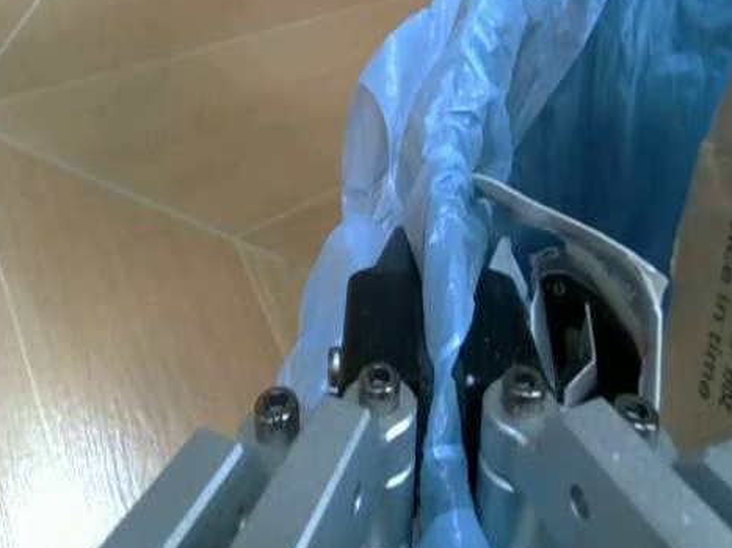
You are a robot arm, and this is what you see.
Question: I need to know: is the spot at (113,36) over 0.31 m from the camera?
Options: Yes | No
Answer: Yes

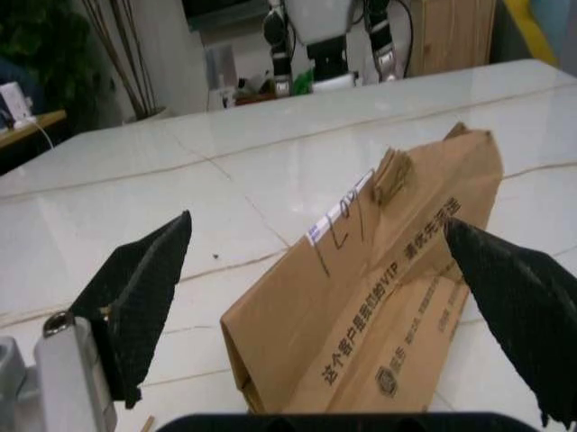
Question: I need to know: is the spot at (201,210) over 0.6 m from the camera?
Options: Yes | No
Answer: No

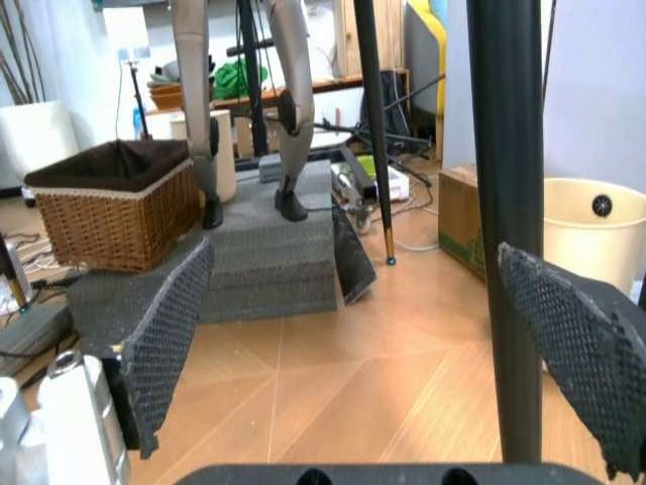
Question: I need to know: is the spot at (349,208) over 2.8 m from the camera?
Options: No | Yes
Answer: No

